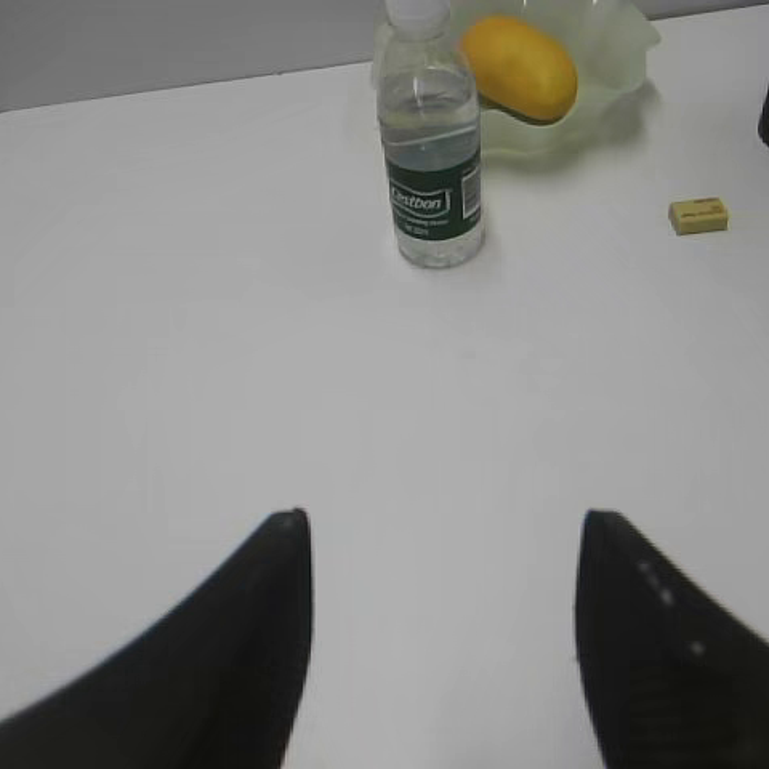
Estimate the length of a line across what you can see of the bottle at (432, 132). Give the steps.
Actual size ≈ 5.7 cm
Opposite edges: (382, 134), (480, 132)
Apparent size = sqrt((480 - 382)^2 + (134 - 132)^2) = 98 px
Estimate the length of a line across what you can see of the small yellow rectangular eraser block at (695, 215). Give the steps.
Actual size ≈ 3.5 cm
Opposite edges: (670, 219), (726, 212)
Apparent size = sqrt((726 - 670)^2 + (219 - 212)^2) = 56 px
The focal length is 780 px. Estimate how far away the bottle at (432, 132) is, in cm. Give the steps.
Distance from the camera = focal length * actual size / apparent size = 780 * 5.7 / 98 = 45.4 cm
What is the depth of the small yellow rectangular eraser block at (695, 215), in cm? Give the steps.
Distance from the camera = focal length * actual size / apparent size = 780 * 3.5 / 56 = 48.8 cm
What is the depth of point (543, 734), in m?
0.323
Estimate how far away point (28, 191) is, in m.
0.606
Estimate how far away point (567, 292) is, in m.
0.490
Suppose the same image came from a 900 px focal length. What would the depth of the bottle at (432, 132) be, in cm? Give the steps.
Distance from the camera = focal length * actual size / apparent size = 900 * 5.7 / 98 = 52.3 cm
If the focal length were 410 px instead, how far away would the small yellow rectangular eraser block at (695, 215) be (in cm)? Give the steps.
Distance from the camera = focal length * actual size / apparent size = 410 * 3.5 / 56 = 25.6 cm
